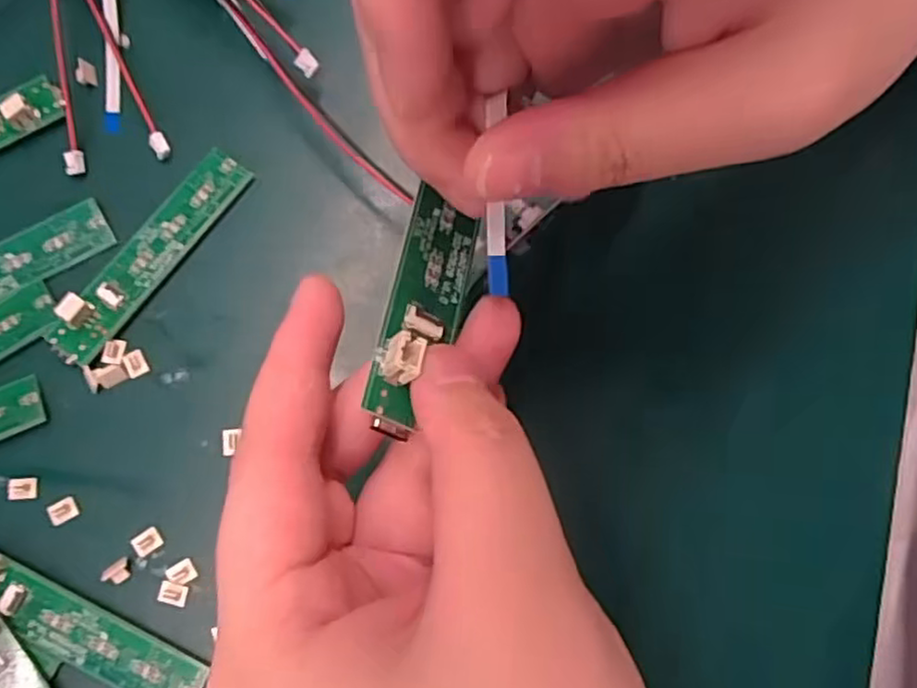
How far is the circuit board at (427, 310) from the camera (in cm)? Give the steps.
Opposite edges: (452, 206), (389, 437)
Real span ≈ 5.1 cm
Span in the image = √((452 - 389)² + (437 - 206)²) = 239 px
Focal length ≈ 700 px
Distance = focal length · real span / span in the image = 700 · 5.1 / 239 = 14.9 cm
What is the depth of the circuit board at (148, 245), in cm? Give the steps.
Opposite edges: (235, 159), (56, 354)
Real span ≈ 8.4 cm
Span in the image = √((235 - 56)² + (354 - 159)²) = 265 px
Distance = focal length · real span / span in the image = 700 · 8.4 / 265 = 22.2 cm
